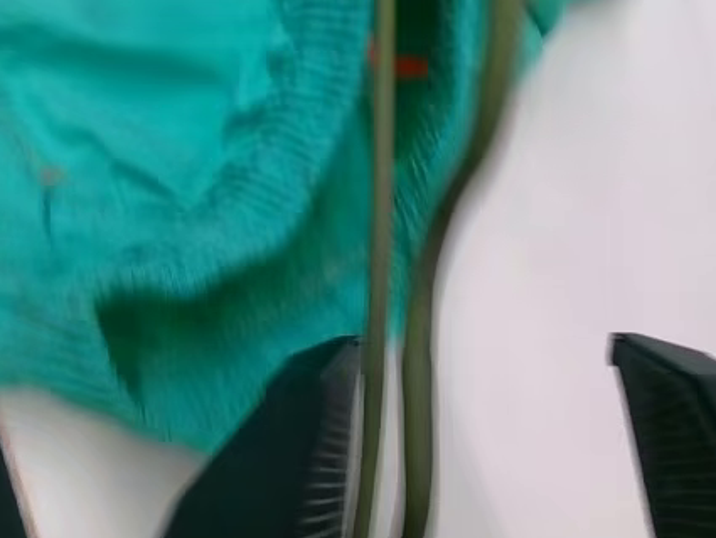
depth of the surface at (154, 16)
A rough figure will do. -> 15 cm
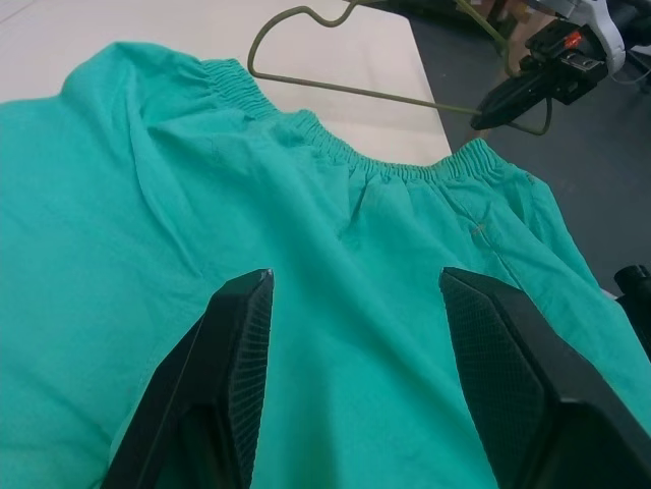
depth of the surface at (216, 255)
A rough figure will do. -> 19 cm
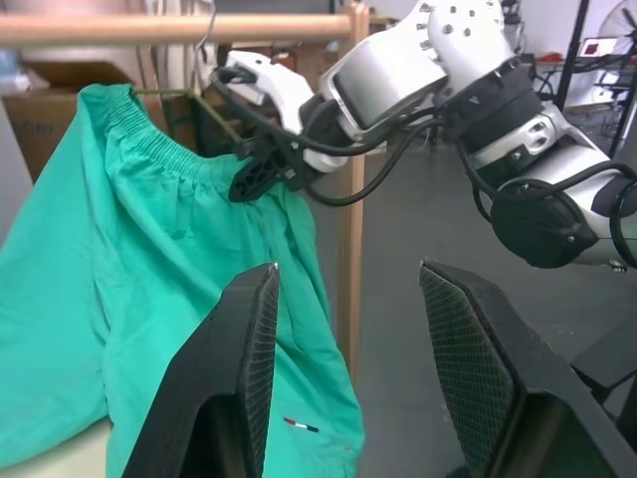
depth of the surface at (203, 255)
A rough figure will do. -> 37 cm
